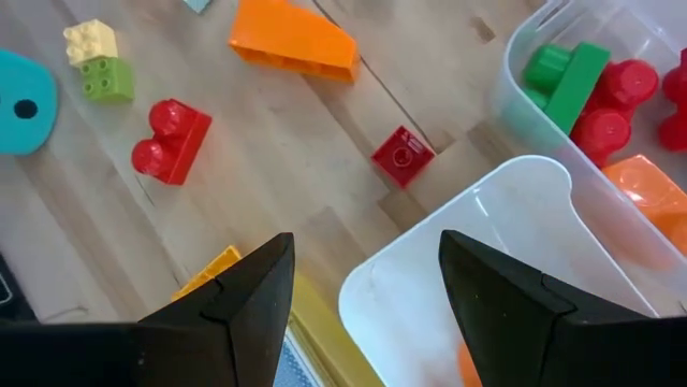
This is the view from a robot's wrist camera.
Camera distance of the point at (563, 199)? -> The depth is 189 mm.
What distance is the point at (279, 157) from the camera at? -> Somewhere near 280 mm.
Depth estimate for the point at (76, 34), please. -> Approximately 290 mm.
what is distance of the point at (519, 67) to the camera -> Its depth is about 250 mm.
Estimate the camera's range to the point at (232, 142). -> The point at (232, 142) sits about 287 mm away.
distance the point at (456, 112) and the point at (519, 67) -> My estimate is 53 mm.
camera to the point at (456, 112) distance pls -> Its depth is about 259 mm.
